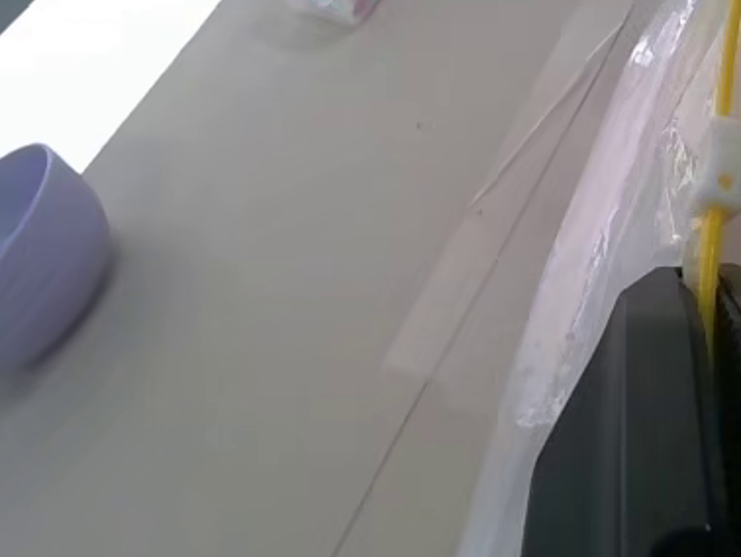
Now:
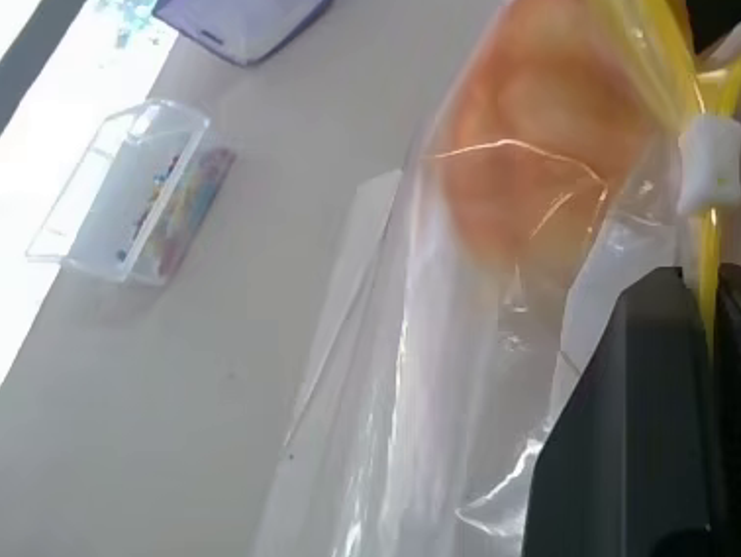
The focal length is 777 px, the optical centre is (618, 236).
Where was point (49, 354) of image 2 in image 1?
[221, 55]
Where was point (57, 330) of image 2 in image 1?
[232, 36]
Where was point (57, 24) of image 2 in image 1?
out of view
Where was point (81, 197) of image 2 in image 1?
out of view
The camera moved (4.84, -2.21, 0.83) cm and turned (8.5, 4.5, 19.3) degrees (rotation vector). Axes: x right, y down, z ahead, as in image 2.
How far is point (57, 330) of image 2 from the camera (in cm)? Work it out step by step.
Match in image 1: (232, 36)
Lens distortion: small
Corrected for the turn = (232, 36) rotated by (-8.5, -4.5, -19.3) degrees = (133, 299)
Parallax in x = 133 - 57 = 76 px
Pixels from centre = 133 - 618 = -485 px
Depth = (focal length · move right - pixels from centre · move ahead) / parallax = (777 · 4.84 - (-485) · 0.83) / 76 = (3760.68 - (-402.55)) / 76 = 4163.23 / 76 = 54.8 cm
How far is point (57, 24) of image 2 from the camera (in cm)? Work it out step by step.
Match in image 1: out of view, so can't triangulate
Depth by eye ≈ 81.4 cm
